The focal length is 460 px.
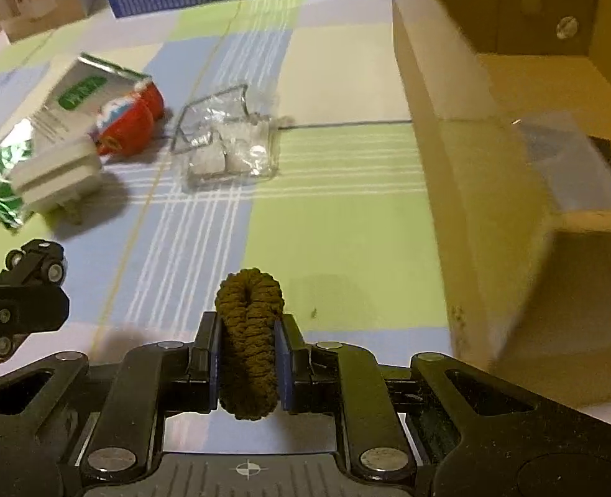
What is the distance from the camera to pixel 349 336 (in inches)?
9.23

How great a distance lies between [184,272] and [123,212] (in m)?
0.078

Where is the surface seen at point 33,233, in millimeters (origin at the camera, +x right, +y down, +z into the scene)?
(-198, -8, 301)

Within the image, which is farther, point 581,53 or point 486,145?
point 581,53

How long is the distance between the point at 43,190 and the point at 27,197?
12mm

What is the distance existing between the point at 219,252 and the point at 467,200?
0.154 metres

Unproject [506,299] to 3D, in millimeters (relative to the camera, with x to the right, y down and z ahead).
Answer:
(63, 16, 135)

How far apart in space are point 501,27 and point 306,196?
25.8cm

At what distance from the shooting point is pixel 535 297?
0.394ft

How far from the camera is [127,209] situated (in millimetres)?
308

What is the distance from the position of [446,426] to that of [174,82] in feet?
1.357

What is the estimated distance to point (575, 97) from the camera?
347 millimetres

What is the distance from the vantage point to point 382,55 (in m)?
0.409

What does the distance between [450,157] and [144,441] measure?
0.184 metres

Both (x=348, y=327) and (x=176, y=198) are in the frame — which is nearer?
(x=348, y=327)

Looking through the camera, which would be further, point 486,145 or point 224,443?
point 224,443

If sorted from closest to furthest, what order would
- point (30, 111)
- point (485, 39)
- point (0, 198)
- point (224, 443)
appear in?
1. point (224, 443)
2. point (0, 198)
3. point (485, 39)
4. point (30, 111)

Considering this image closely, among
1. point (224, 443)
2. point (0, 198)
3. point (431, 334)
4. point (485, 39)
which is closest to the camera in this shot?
point (224, 443)

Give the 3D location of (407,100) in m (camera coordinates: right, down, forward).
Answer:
(0.083, -0.116, 0.353)

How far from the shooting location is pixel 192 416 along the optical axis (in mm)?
211

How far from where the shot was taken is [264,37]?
0.453 m

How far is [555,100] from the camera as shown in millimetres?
346

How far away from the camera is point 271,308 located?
14.7 centimetres
